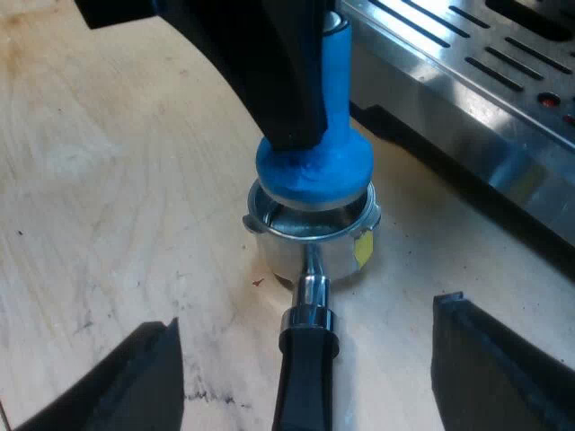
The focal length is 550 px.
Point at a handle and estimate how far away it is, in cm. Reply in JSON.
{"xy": [310, 349], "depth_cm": 22.1}
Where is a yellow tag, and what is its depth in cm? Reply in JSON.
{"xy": [364, 242], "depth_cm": 24.8}
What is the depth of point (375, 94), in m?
0.316
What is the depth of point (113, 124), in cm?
35.5
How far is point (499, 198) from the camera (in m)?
0.278
